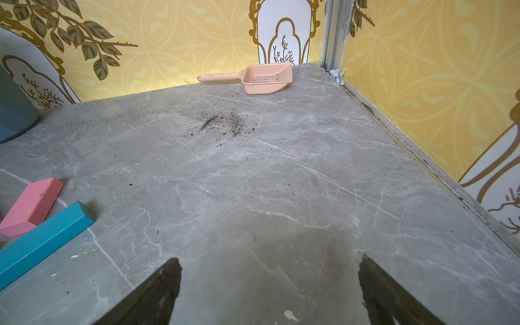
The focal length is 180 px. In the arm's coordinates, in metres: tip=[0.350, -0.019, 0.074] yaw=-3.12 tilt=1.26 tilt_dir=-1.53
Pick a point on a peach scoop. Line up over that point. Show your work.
Peach scoop: at (264, 80)
Where the gripper would land: (274, 299)
Error right in the image ~ -0.009 m
Error up in the image ~ 0.342 m
Image right, in the arm's axes = (cos(yaw), sin(yaw)) = (cos(-3.12), sin(-3.12)) = (-1.000, -0.022)
Image up, in the arm's axes = (-sin(yaw), cos(yaw)) = (0.022, -1.000)
Move = error right * image right + error up * image up = -0.009 * (-1.000, -0.022) + 0.342 * (0.022, -1.000) = (0.017, -0.342) m
Target = tip + move = (0.350, -0.019) + (0.017, -0.342) = (0.367, -0.361) m
Distance to move = sqrt(0.017**2 + (-0.342)**2) = 0.342 m
Lined up before moving (within 0.02 m)? 0.342 >= 0.02, so no
